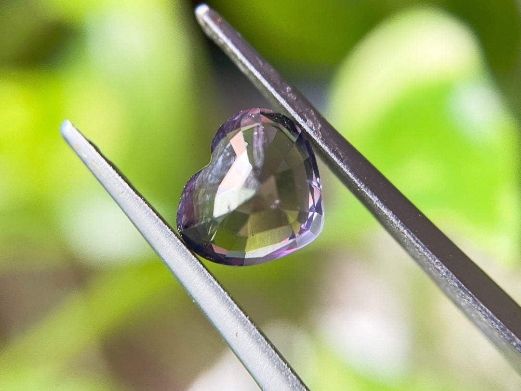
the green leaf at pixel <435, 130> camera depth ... 141 millimeters
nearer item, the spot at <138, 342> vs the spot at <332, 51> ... the spot at <138, 342>
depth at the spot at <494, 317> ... 76 millimeters
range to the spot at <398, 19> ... 150 millimeters
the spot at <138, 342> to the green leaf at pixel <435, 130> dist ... 66 millimeters
